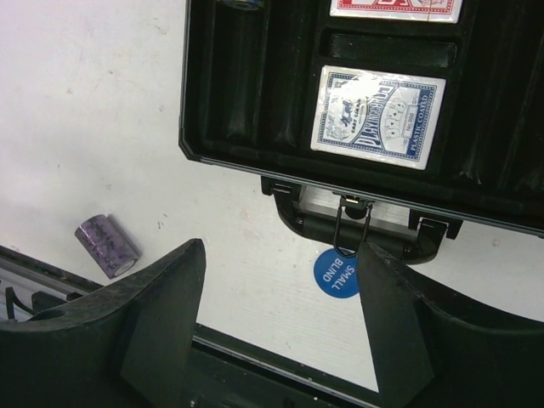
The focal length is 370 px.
Query: How far ahead of the fingertips, along the gripper's axis, is the black case seen at [538, 155]? I need it in millimeters. Format: JSON
Result: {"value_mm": 103}
Query: Left/right offset of the black case seen at [538, 155] with respect to the end effector? I need it in millimeters. Format: JSON Use signs: + is right.
Result: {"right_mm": 175}
